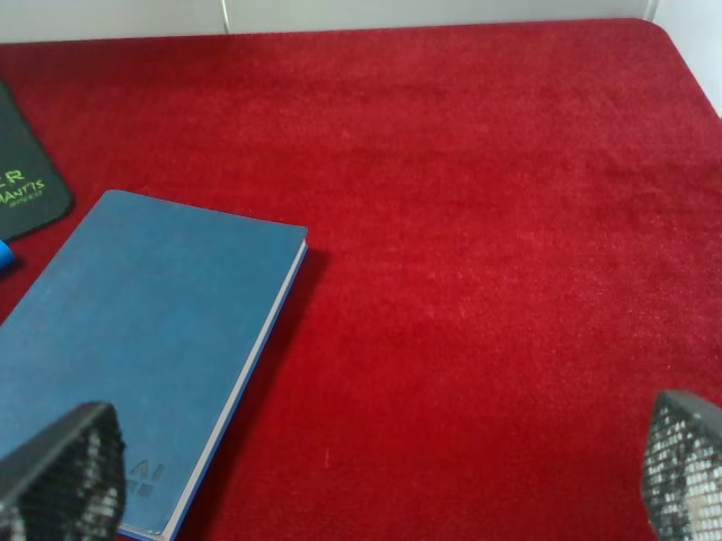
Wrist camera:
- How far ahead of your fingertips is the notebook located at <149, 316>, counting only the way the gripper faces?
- about 0.284 m
